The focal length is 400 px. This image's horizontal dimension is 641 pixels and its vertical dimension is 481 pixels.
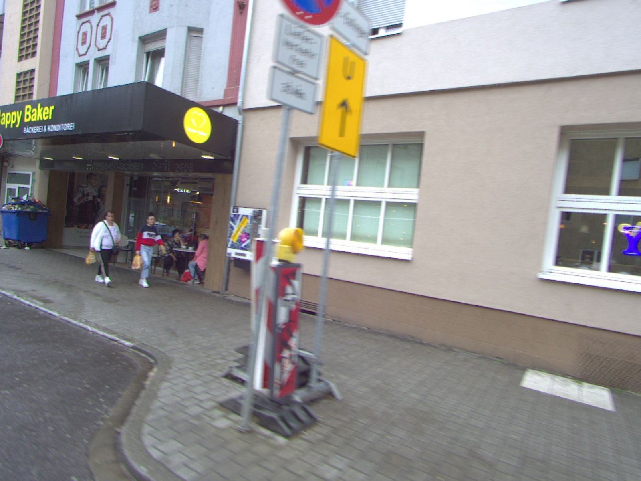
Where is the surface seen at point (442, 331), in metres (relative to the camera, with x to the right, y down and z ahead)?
(1.92, 1.37, 6.17)

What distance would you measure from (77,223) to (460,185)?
45.8 ft

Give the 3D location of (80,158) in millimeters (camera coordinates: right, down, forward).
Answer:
(-7092, -2316, 11712)

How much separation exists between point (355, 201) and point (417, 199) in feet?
3.99

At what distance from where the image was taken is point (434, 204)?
634 centimetres

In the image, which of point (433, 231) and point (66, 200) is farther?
point (66, 200)

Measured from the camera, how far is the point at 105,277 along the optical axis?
834cm

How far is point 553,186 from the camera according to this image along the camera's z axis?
5505 mm

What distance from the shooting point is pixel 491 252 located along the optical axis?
5.85 meters

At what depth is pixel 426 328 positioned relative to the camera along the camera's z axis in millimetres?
6309

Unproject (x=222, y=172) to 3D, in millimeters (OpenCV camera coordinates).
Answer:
(-2205, -1480, 8980)

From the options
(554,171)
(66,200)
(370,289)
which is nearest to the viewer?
(554,171)

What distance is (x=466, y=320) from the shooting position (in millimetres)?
5999

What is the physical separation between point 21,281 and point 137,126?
4.28 m

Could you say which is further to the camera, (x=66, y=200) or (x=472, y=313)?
(x=66, y=200)

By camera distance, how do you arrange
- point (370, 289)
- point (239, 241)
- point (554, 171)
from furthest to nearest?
point (239, 241)
point (370, 289)
point (554, 171)

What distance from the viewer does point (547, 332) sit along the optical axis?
543 cm

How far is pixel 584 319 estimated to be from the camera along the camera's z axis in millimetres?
5204

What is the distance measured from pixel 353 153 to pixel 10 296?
266 inches

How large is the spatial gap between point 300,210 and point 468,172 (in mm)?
3611

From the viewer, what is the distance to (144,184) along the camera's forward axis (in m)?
12.4

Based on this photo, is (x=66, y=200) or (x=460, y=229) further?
(x=66, y=200)

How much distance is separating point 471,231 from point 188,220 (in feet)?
34.7
